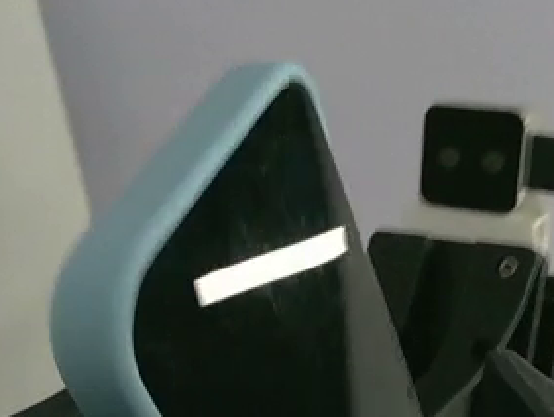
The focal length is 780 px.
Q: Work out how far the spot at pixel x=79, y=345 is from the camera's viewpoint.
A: Around 0.092m
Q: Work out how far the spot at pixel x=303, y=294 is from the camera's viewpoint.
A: Around 0.119m
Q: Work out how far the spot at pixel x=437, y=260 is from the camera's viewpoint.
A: Around 0.274m
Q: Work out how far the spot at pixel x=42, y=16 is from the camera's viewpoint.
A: Around 0.674m
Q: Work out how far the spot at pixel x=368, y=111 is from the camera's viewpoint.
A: Around 0.708m
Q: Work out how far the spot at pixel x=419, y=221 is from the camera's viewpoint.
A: Around 0.297m
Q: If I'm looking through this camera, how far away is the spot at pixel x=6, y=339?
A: Around 0.541m
